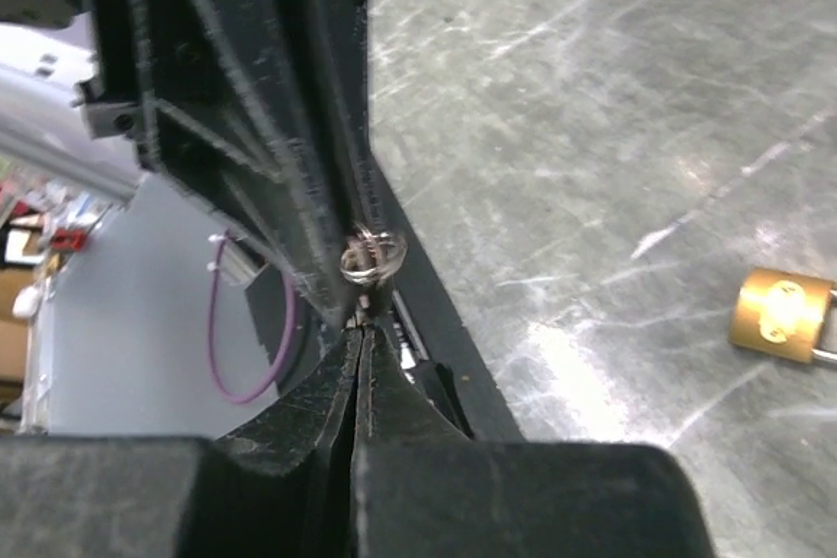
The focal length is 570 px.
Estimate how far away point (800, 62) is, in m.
0.279
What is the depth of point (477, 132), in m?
0.403
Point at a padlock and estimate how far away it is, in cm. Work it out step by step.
Position in the image: (781, 312)
Endpoints: (781, 357), (796, 275)
Span in pixels = sqrt((796 - 781)**2 + (357 - 275)**2) = 83 px
Actual span ~ 3.6 cm
Depth = focal length * actual span / span in pixels = 570 * 3.6 / 83 = 24.7 cm
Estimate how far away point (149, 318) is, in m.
0.616
